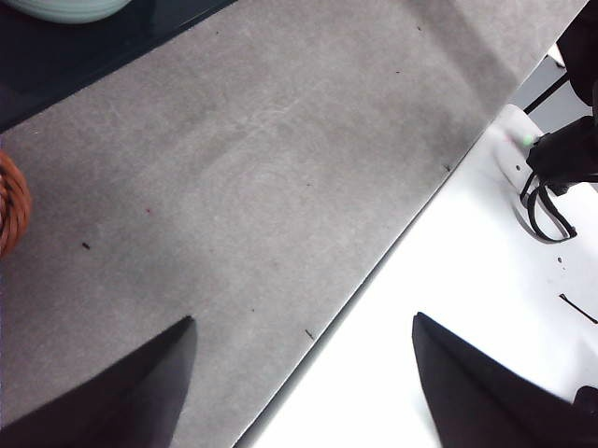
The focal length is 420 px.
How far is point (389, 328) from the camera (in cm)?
33.5
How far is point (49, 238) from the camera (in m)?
0.252
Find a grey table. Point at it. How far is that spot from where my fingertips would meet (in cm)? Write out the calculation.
Where the fingertips would meet: at (309, 326), depth ≈ 12.3 cm
Grey table: at (262, 177), depth ≈ 32.3 cm
Forward = object depth − fingertip depth = 32.3 − 12.3 = 20.0 cm
Right of the fingertips ≈ -3.5 cm
Down from the fingertips ≈ -6.6 cm
Distance = √(forward² + right² + down²) = √(20.0² + (-3.5)² + (-6.6)²) = 21.3 cm
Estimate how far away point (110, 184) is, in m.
0.275
